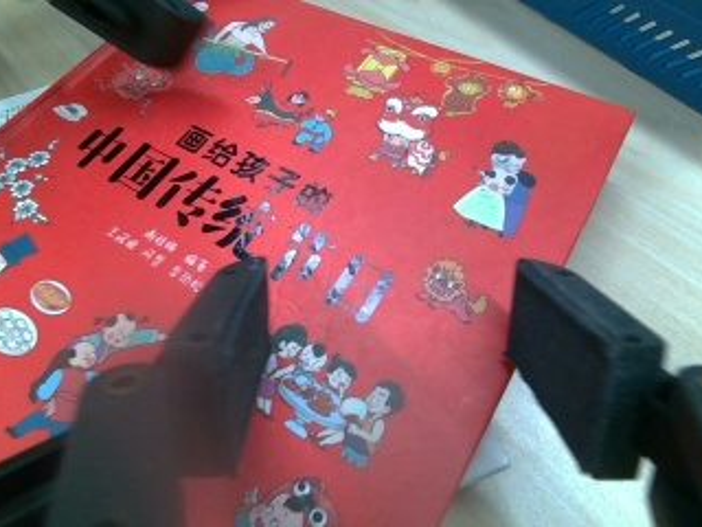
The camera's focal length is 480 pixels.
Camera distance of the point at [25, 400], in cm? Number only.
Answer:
9.3
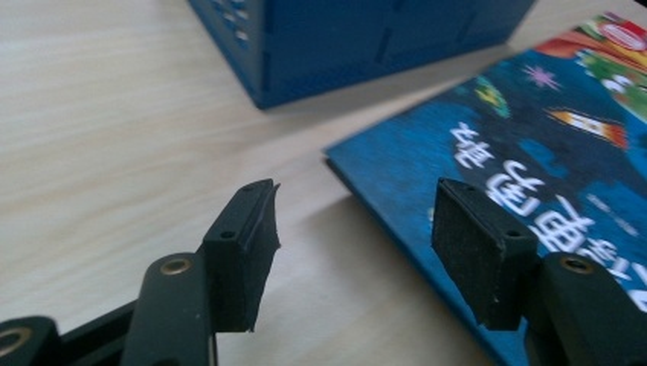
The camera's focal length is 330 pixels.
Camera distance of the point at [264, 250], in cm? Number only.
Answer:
8.5
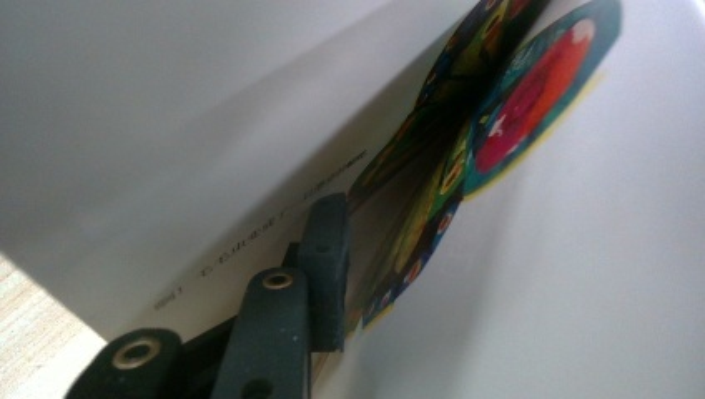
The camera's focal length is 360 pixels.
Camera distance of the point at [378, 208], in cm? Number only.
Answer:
14.2
